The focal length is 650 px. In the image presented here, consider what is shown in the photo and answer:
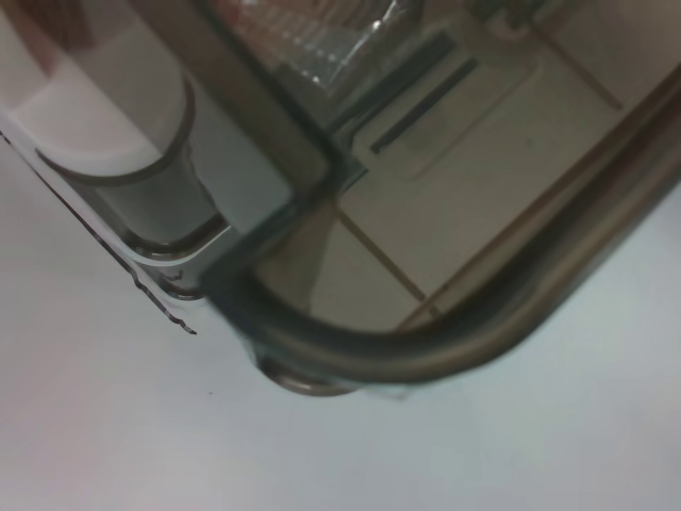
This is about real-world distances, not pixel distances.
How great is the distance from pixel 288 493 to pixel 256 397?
0.148 ft

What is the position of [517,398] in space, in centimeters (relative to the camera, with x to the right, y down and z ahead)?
(8.3, 6.3, 30.6)

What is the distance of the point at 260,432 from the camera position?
0.974 ft

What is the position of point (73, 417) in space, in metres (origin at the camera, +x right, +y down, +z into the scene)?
(-0.118, 0.069, 0.293)

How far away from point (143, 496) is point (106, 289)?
0.09 metres

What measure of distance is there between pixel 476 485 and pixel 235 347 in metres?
0.13

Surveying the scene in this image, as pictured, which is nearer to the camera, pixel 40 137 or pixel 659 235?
pixel 40 137

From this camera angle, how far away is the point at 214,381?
29.7cm

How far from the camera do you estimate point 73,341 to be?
0.969ft

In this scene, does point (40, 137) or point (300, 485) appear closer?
point (40, 137)

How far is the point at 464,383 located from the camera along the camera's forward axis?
1.000 feet

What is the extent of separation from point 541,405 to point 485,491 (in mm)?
47

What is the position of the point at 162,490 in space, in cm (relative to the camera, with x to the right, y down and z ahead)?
(-7.9, 10.1, 29.2)

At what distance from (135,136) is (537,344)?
23.4 cm

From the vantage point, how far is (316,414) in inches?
11.78

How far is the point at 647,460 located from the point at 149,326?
0.24m

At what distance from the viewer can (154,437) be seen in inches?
11.58

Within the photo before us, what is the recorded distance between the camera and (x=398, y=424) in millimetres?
301

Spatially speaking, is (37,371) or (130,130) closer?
(130,130)

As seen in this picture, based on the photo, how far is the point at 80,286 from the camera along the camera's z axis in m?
0.30

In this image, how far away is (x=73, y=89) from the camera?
0.12 metres
